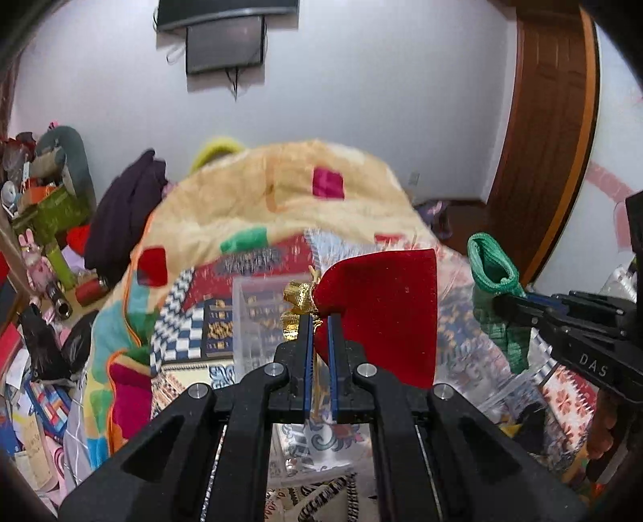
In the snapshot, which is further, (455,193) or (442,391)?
(455,193)

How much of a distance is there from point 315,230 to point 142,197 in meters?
0.512

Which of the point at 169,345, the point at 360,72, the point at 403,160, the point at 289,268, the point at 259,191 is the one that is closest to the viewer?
the point at 169,345

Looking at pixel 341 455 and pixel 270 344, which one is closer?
pixel 341 455

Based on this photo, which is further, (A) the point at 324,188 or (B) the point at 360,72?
(B) the point at 360,72

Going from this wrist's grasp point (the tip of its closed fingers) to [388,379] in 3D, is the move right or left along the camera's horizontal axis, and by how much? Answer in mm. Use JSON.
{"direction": "right", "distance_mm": 22}

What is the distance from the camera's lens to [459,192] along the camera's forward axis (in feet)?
6.004

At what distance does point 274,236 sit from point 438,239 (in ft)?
4.243

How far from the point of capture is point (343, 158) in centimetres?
64.5

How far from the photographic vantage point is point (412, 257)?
0.377 ft

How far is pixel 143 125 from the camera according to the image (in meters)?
0.944

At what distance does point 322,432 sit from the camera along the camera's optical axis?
169 mm

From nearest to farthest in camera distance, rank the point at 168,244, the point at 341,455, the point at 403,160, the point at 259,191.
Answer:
the point at 341,455 → the point at 168,244 → the point at 259,191 → the point at 403,160

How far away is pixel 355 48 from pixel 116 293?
1.514 meters

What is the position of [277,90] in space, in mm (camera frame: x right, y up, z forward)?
(-237, 897, 1072)

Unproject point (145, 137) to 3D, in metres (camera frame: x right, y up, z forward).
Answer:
(-0.984, 0.678, 0.994)

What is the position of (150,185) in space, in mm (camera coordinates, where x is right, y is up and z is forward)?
(-506, 217, 576)

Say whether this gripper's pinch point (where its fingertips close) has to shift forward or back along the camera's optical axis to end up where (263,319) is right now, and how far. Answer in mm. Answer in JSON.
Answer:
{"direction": "forward", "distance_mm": 113}

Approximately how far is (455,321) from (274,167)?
1.693 feet

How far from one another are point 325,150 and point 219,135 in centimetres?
85.4

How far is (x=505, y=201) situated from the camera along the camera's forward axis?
162.6 centimetres

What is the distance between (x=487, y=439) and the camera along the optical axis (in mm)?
42

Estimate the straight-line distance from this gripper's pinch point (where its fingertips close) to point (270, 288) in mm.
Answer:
94

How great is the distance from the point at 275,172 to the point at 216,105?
876 millimetres

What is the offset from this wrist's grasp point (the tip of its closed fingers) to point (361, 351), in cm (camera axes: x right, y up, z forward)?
(1.6, -0.2, -3.8)

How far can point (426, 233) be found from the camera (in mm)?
593

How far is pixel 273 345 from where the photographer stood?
235 mm
